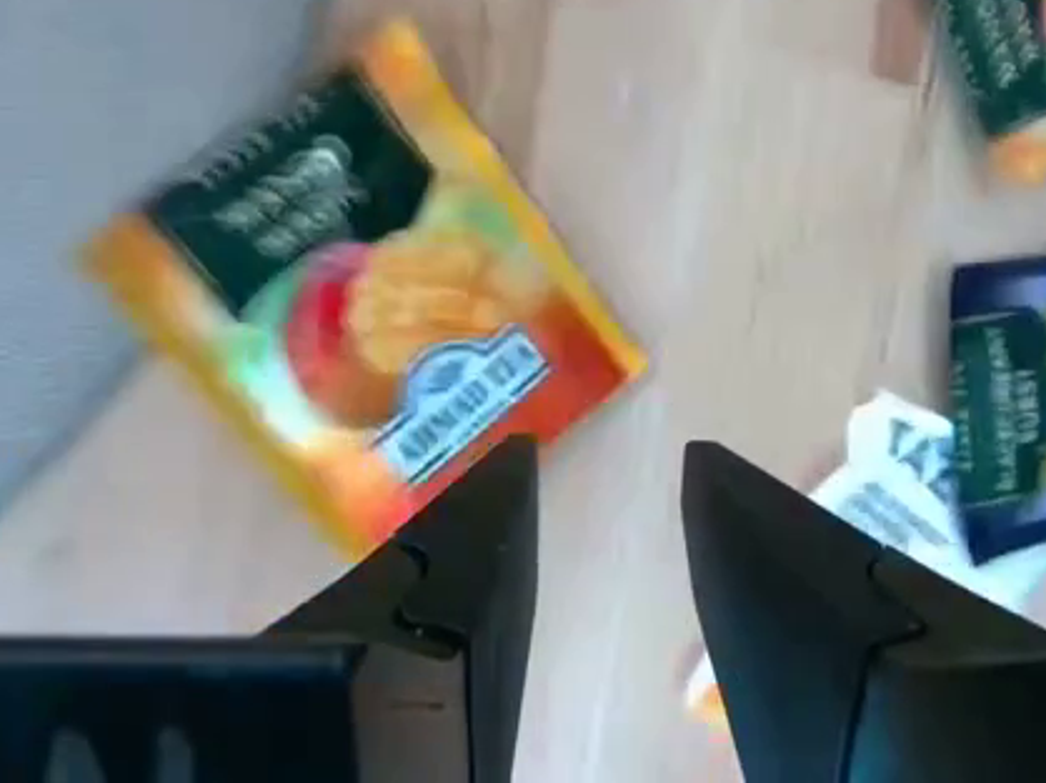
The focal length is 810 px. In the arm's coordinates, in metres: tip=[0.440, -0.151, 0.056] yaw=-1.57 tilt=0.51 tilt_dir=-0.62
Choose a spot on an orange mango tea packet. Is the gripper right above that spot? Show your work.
Orange mango tea packet: at (344, 271)
Where the gripper would land: (533, 457)
Error right in the picture: about -0.035 m
Error up in the picture: about 0.034 m
Picture right, in the arm's axes = (cos(yaw), sin(yaw)) = (cos(-1.57), sin(-1.57)) = (0.001, -1.000)
Picture up, in the arm's axes = (-sin(yaw), cos(yaw)) = (1.000, 0.001)
Move = error right * picture right + error up * picture up = -0.035 * (0.001, -1.000) + 0.034 * (1.000, 0.001) = (0.034, 0.035) m
Goal = tip + move = (0.440, -0.151) + (0.034, 0.035) = (0.474, -0.116) m
Distance to move = sqrt(0.034^2 + 0.035^2) = 0.049 m
Lined up (within 0.02 m)? 0.049 >= 0.02, so no
